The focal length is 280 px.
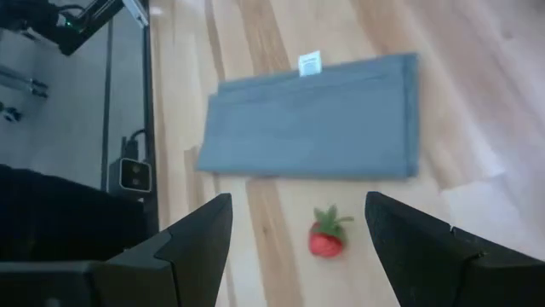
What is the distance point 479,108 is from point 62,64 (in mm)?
3567

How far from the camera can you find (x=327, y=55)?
0.303 meters

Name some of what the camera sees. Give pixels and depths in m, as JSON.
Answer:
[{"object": "strawberry", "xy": [326, 237], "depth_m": 0.222}]

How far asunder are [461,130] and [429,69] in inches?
2.47

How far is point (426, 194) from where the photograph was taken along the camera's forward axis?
22.3cm

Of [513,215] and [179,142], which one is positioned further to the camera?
[179,142]

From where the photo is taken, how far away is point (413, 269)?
2.99 inches

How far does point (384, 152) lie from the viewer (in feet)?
0.761

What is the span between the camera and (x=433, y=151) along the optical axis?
22.8 cm

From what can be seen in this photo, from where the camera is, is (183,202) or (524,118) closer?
(524,118)

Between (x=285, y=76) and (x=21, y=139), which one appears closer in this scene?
(x=285, y=76)

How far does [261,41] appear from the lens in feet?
1.174

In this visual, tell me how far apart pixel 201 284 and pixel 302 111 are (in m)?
0.234

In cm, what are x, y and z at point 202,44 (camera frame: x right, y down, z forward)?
(-10.9, -16.7, 41.6)

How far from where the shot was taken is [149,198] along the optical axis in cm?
37.3

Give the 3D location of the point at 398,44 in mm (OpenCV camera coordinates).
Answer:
(120, -107, 267)

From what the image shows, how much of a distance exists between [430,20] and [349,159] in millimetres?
154

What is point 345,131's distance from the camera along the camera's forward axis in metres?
0.256
